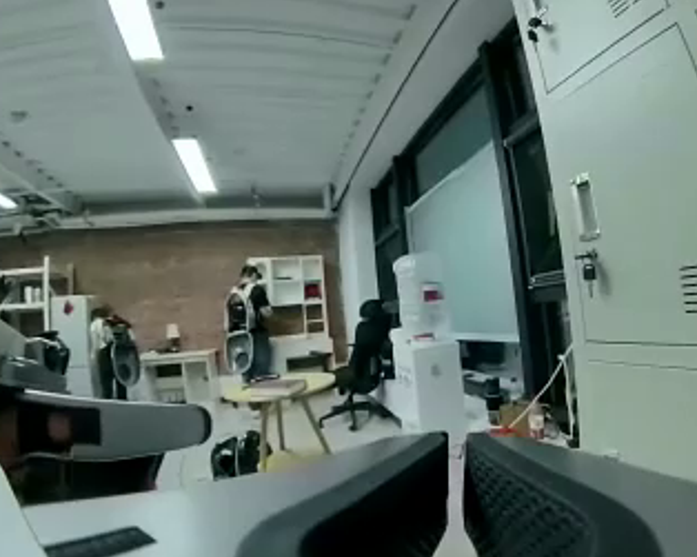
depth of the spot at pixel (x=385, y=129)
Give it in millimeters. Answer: Around 2896 millimeters.
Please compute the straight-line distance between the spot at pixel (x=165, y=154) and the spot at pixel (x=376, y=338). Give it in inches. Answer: approx 113.4 inches
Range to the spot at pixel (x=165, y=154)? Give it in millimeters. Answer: 3438 millimeters or so.
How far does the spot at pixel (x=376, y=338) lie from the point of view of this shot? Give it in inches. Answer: Looks like 119.4 inches.
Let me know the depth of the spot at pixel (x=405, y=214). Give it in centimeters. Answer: Looks like 329.0 centimeters.
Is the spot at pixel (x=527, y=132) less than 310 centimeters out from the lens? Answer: Yep
